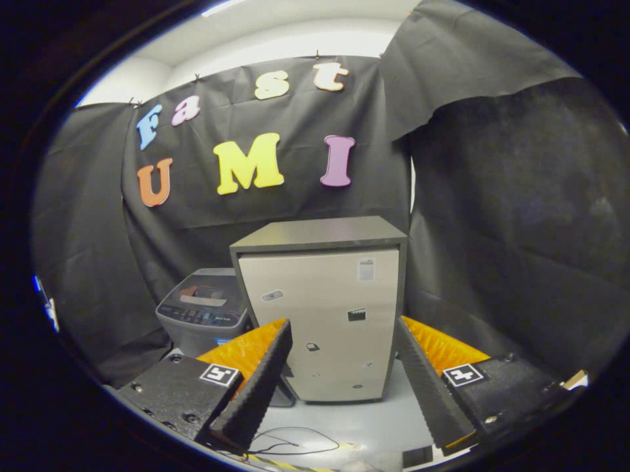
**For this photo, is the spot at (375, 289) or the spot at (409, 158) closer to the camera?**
the spot at (375, 289)

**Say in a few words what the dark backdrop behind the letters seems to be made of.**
Black fabric or similar sheeting

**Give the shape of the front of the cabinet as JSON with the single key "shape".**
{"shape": "rectangular"}

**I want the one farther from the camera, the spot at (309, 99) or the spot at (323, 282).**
the spot at (309, 99)

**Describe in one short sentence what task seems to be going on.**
An empty gripper is held open facing a cabinet, but the exact task isn't clear.

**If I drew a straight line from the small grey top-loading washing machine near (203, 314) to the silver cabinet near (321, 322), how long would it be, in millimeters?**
about 385 millimeters

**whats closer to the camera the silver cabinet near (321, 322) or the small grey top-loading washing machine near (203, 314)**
the silver cabinet

